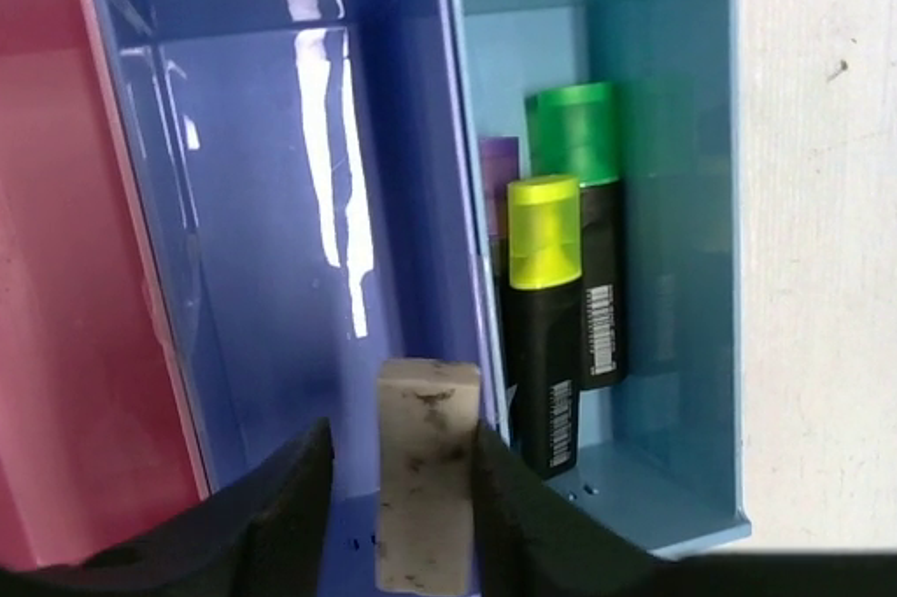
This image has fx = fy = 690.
Q: From the tips of the fingers, how far is it to the pink tray located at <30, 435>?
A: 14.0 centimeters
Q: Align with the blue tray located at <282, 74>: left or right?
A: Left
Q: How much farther forward along the tool axis is the blue tray located at <282, 74> than the fingertips?
A: 11.9 centimeters
Q: How far is the fingertip position from the dirty whitish eraser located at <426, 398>?
A: 1.5 centimeters
